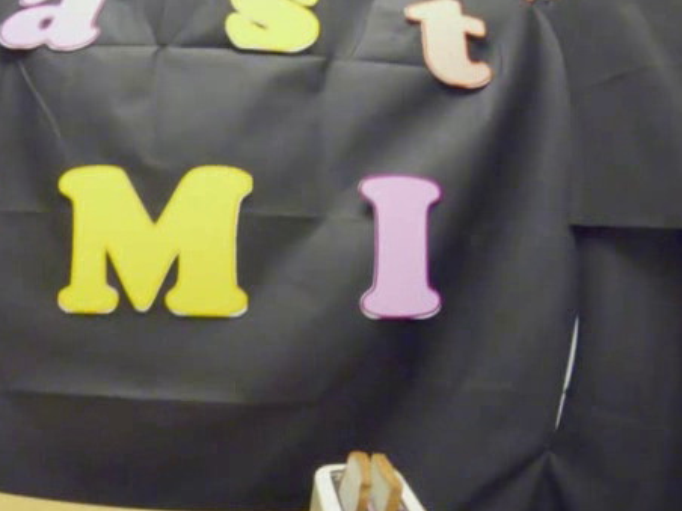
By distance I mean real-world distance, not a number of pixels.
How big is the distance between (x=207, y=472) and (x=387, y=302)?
0.51m

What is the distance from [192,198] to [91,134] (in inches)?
9.74

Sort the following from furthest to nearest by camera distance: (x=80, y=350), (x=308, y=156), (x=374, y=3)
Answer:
(x=374, y=3) > (x=308, y=156) > (x=80, y=350)

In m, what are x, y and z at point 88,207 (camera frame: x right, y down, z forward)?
(-0.448, -0.115, 0.796)

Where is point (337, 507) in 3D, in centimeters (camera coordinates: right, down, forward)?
(0.8, 33.8, 50.6)

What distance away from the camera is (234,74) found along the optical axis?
896mm

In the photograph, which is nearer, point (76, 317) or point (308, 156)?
point (76, 317)

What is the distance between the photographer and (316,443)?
87.1 cm

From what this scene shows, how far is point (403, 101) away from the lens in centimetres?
97.9

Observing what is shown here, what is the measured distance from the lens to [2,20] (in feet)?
2.52

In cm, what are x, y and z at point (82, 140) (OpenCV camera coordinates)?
(-46.7, -26.8, 80.1)

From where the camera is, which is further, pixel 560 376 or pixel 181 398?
pixel 560 376

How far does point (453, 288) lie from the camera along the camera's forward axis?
96.2cm

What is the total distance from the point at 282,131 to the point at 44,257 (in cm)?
52.1

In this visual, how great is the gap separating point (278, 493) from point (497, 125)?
990 mm

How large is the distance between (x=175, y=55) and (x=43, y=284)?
58.2 cm

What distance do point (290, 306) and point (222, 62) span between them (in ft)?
1.89

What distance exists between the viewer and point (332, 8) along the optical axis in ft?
3.21

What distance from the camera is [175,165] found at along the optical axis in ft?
2.78

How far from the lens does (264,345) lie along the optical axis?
2.809 ft

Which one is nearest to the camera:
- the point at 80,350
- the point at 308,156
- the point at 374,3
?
the point at 80,350

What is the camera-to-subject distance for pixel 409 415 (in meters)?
0.94

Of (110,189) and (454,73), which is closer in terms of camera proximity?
(110,189)
